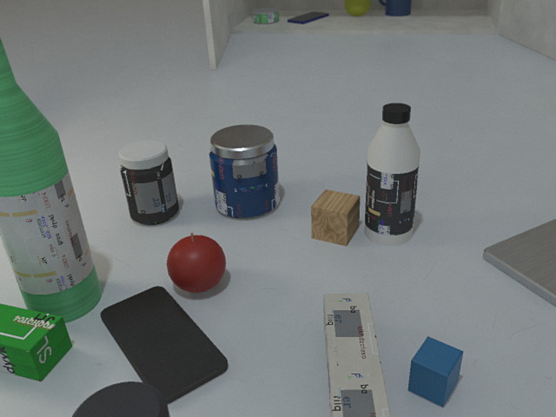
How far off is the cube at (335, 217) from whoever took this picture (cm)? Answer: 62.8 cm.
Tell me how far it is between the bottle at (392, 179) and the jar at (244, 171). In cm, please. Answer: 18.2 cm.
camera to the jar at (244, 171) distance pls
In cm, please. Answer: 66.4 cm.
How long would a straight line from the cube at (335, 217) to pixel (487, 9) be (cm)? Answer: 134.1 cm.
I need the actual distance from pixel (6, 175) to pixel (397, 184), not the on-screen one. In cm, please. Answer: 38.9 cm.
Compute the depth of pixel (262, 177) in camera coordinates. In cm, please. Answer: 67.7 cm.
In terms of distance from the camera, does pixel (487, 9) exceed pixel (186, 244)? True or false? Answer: True.
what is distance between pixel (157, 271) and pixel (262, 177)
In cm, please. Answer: 17.4 cm.
